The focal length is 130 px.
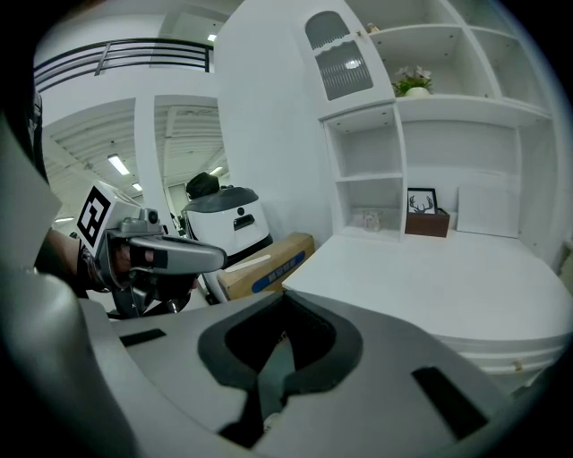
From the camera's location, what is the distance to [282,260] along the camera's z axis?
2.342 ft

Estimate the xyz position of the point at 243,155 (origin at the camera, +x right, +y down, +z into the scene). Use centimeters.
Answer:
(-44.0, -72.4, 123.1)

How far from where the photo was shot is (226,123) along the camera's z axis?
1266 millimetres

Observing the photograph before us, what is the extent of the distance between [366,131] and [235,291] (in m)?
0.982

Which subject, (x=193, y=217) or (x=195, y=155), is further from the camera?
(x=195, y=155)

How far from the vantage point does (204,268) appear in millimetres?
132

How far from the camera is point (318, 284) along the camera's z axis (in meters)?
0.348

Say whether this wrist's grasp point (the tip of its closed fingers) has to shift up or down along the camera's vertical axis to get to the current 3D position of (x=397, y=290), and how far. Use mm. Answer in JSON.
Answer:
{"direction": "down", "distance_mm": 103}

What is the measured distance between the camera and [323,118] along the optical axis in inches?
17.40

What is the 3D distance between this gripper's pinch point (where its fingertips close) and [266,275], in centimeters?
57.7

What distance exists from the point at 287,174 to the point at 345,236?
0.632 metres

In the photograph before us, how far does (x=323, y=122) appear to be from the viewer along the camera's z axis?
17.98 inches

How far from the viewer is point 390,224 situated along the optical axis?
0.563 metres

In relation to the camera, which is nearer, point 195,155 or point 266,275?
point 266,275

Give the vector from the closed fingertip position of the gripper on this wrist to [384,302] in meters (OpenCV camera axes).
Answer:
(0.228, 0.119, 0.138)

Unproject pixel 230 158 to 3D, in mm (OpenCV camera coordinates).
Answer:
(-658, -801, 1418)

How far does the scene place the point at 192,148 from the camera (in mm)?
2689

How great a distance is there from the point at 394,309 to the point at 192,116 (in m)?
3.012

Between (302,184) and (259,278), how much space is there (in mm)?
659

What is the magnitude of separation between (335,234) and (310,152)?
0.542 metres

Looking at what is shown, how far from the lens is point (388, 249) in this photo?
1.375 ft

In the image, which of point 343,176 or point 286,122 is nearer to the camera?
point 343,176

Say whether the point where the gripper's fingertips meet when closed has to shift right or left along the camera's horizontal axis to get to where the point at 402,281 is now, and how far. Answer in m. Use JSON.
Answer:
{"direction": "right", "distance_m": 0.313}

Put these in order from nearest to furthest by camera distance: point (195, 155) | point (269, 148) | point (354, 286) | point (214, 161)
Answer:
1. point (354, 286)
2. point (269, 148)
3. point (195, 155)
4. point (214, 161)

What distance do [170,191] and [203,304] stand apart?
5141mm

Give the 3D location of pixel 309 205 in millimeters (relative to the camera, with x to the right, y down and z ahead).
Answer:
(157, -153, 931)

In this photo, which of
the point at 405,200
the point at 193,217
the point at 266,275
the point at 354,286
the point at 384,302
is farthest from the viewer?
the point at 193,217
